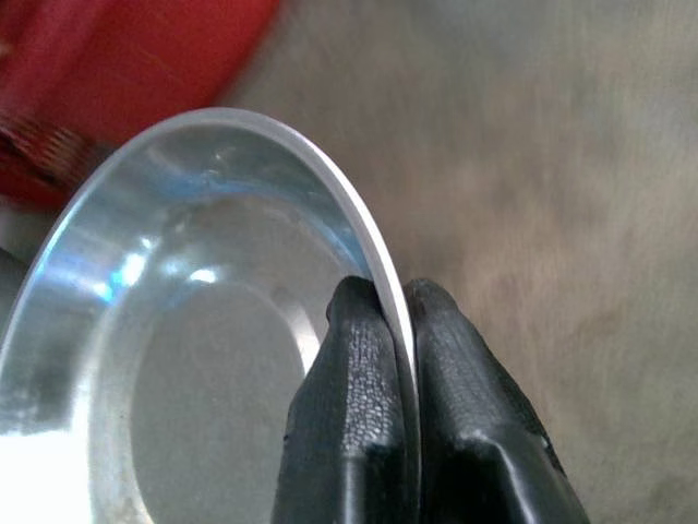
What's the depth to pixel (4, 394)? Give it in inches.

roughly 6.3 inches

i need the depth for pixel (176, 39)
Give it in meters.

roughly 0.240 meters

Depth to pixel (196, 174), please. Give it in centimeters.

roughly 14.7 centimeters

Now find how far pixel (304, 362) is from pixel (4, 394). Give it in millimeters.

roughly 119 millimeters

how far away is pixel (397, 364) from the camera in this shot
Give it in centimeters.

roughly 7.6 centimeters

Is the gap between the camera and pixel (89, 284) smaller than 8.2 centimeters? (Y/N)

N

